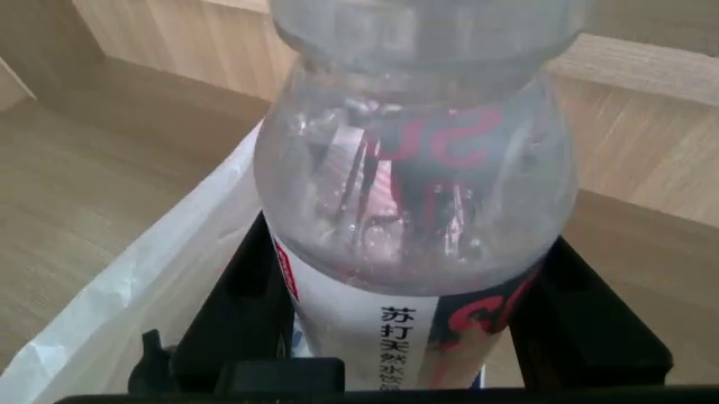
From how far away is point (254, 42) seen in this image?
0.538 m

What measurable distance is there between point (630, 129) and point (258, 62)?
50.2 cm

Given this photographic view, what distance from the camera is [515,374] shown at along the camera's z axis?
0.333 meters

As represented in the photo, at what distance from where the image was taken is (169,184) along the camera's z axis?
1.637ft

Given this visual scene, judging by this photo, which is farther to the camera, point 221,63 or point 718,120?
point 221,63

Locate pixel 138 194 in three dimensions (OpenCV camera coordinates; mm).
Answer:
(-292, -7, 486)

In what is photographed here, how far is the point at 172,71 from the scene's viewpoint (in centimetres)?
66.6

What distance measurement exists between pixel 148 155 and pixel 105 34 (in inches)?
12.18

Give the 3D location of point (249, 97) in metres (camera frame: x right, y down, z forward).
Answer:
(-0.186, -0.177, 0.628)

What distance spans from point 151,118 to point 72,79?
0.207 meters

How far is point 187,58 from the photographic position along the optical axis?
0.626m

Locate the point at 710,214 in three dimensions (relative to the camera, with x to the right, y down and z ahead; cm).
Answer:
(43.4, 1.8, 44.8)

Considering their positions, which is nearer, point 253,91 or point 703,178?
point 703,178

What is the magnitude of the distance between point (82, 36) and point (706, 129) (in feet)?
3.050

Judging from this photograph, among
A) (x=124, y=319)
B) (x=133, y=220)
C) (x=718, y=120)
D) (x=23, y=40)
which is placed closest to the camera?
(x=124, y=319)

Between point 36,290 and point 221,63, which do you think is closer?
point 36,290

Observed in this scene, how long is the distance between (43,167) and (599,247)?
75.0cm

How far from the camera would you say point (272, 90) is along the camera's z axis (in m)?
0.598

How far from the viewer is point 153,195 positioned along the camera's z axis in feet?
1.591

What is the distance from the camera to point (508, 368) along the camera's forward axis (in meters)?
0.339

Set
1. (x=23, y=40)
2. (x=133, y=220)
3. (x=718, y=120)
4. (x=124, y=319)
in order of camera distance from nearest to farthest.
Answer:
(x=124, y=319)
(x=718, y=120)
(x=133, y=220)
(x=23, y=40)

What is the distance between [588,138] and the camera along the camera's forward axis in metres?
0.433

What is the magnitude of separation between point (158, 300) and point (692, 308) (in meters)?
0.523
